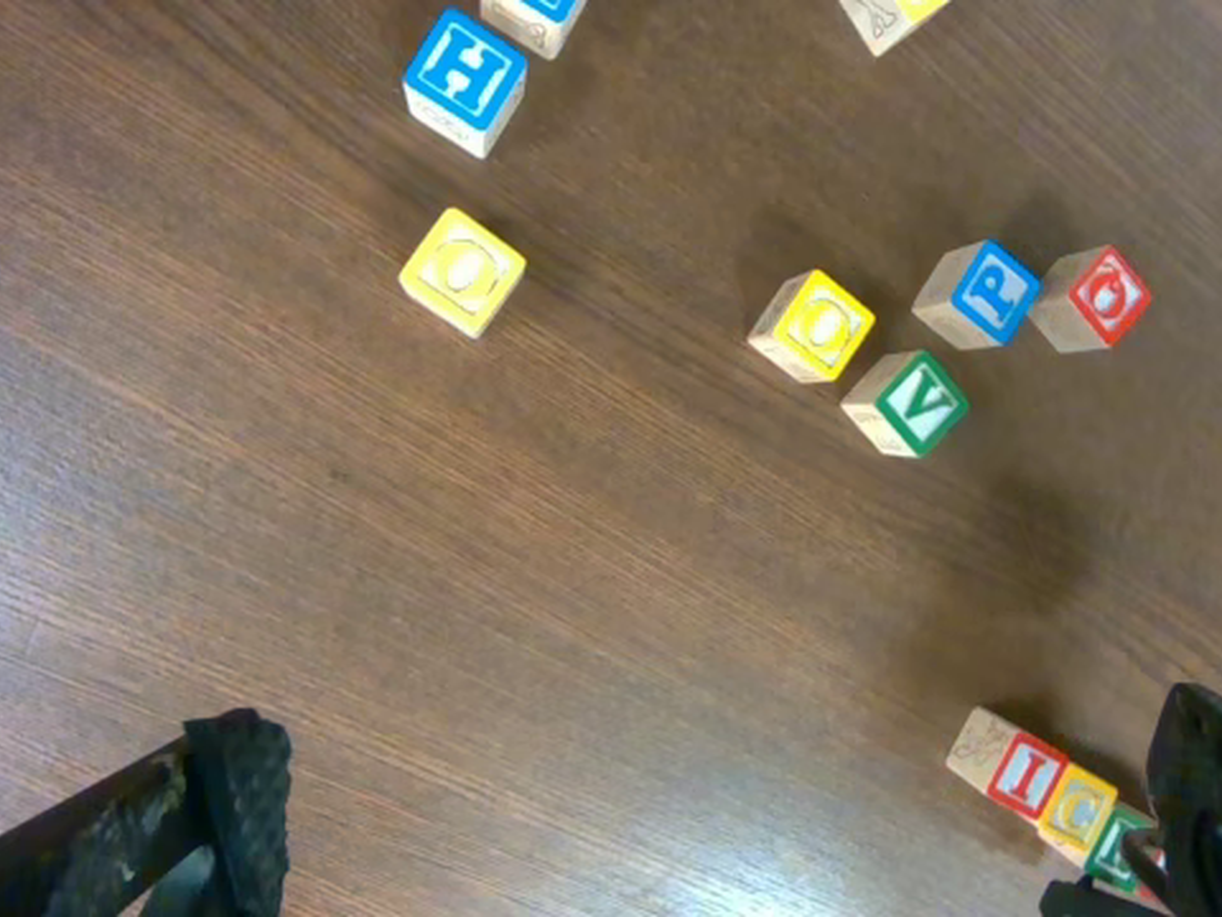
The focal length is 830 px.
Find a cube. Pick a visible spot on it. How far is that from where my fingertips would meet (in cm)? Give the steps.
Where the fingertips would meet: pixel (685, 753), depth ~ 9.5 cm
Cube: pixel (469, 72), depth ~ 26.7 cm
Forward = object depth - fingertip depth = 26.7 - 9.5 = 17.2 cm
Right of the fingertips ~ -7.1 cm
Down from the fingertips ~ -15.9 cm
Total distance = sqrt(forward**2 + right**2 + down**2) = sqrt(17.2**2 + (-7.1)**2 + (-15.9)**2) = 24.5 cm
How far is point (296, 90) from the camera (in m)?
0.282
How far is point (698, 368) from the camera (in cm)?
32.2
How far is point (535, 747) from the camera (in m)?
0.315
